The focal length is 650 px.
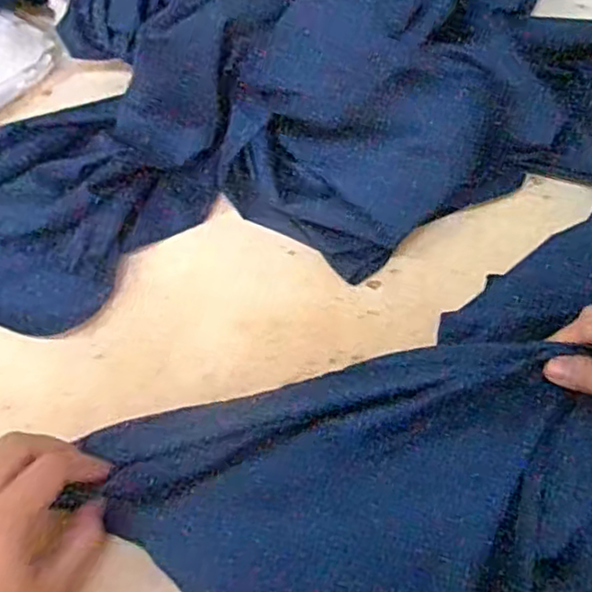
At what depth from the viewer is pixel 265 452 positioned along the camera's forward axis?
38.2 cm

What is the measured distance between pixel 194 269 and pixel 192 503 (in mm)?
172

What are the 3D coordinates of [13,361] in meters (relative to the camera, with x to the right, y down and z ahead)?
(-0.178, 0.040, 0.466)

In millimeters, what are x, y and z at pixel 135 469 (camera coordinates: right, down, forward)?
(-83, 94, 383)

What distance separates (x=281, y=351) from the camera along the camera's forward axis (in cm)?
44.2

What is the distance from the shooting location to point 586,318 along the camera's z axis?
0.341 meters

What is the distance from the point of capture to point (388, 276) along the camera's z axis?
1.477 ft

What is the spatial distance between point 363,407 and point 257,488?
0.242 ft

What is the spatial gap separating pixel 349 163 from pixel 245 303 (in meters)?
0.123

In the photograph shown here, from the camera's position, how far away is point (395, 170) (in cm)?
44.9

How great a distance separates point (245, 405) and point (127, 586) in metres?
0.109

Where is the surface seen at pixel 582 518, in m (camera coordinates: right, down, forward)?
(0.157, 0.120, 0.339)

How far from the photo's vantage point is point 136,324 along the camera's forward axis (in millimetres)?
470

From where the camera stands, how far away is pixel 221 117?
19.26 inches

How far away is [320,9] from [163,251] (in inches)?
8.14

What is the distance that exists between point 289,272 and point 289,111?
0.117m

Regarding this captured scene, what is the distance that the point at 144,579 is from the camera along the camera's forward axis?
14.67 inches

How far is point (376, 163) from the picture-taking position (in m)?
0.454
